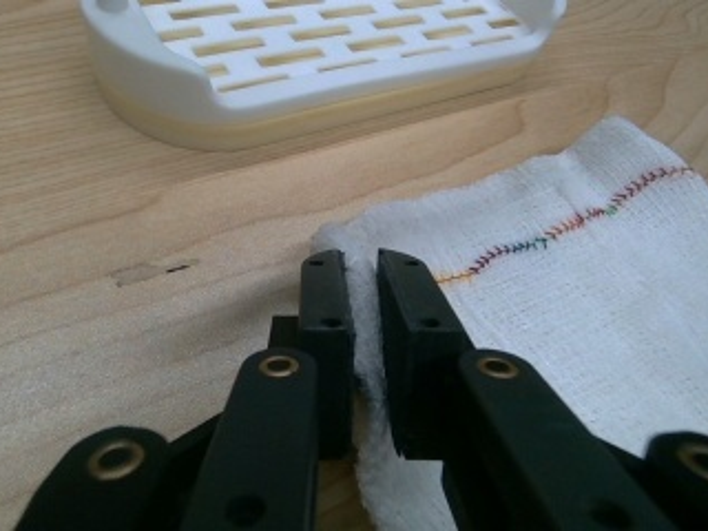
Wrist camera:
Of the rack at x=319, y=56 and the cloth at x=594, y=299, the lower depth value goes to the cloth.
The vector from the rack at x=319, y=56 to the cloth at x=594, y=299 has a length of ten centimetres.
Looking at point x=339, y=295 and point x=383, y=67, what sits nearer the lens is point x=339, y=295.
